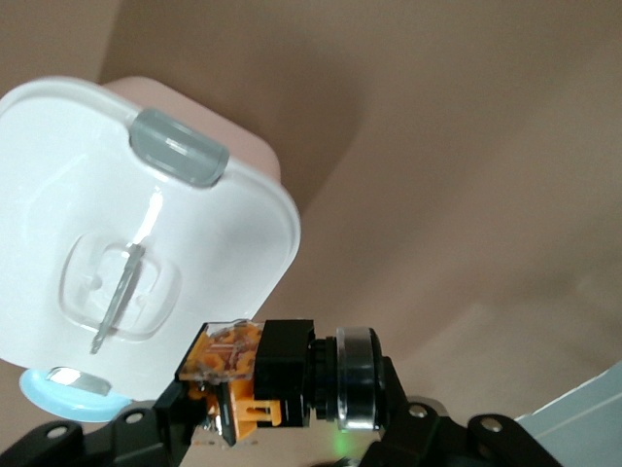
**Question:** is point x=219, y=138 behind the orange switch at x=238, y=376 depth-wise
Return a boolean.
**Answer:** True

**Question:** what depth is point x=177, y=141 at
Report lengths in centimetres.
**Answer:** 25.8 centimetres

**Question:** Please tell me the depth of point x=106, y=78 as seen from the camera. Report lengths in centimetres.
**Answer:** 37.9 centimetres

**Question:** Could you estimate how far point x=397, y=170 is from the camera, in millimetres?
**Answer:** 440 millimetres

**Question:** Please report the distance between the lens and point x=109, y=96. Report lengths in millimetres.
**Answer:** 249 millimetres

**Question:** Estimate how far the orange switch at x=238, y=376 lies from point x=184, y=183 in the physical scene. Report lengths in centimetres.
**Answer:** 19.3 centimetres

